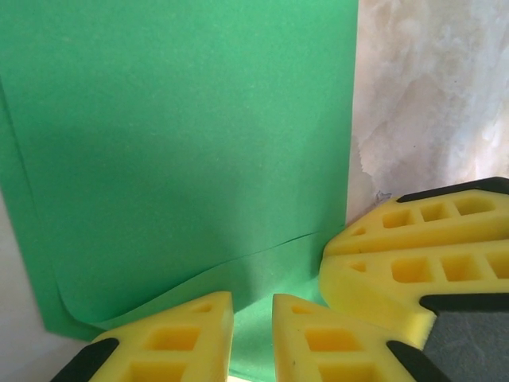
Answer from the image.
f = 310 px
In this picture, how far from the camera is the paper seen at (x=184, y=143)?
3.0 in
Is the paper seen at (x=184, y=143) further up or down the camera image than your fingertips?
up
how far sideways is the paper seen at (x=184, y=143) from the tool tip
0.7 in to the left
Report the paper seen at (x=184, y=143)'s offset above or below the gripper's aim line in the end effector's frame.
2.0 in up
